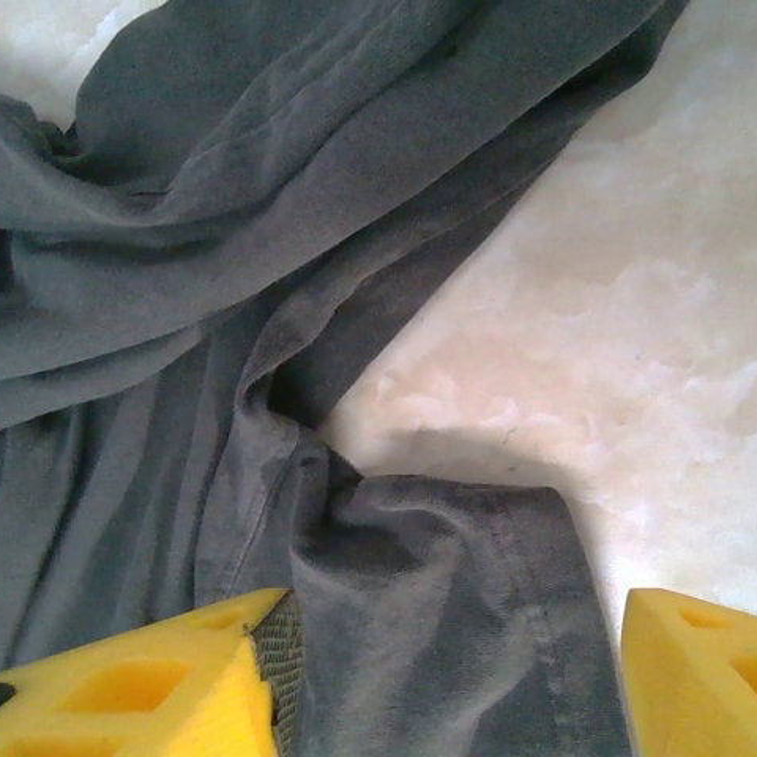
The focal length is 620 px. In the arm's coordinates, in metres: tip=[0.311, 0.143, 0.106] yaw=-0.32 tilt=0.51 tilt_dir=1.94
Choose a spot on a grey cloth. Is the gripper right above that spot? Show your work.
Grey cloth: at (185, 267)
Spot straight below the gripper: (567, 483)
Offset right in the image ≈ -0.117 m
Offset up in the image ≈ 0.066 m
Image right, in the arm's axes = (cos(yaw), sin(yaw)) = (cos(-0.32), sin(-0.32)) = (0.949, -0.315)
Image up, in the arm's axes = (-sin(yaw), cos(yaw)) = (0.315, 0.949)
Move = offset right · image right + offset up · image up = -0.117 · (0.949, -0.315) + 0.066 · (0.315, 0.949) = (-0.090, 0.099) m
Goal = tip + move = (0.311, 0.143) + (-0.090, 0.099) = (0.221, 0.242) m
Distance to move = √((-0.090)² + 0.099²) = 0.134 m
Lined up (within 0.02 m)? 0.134 ≥ 0.02, so no
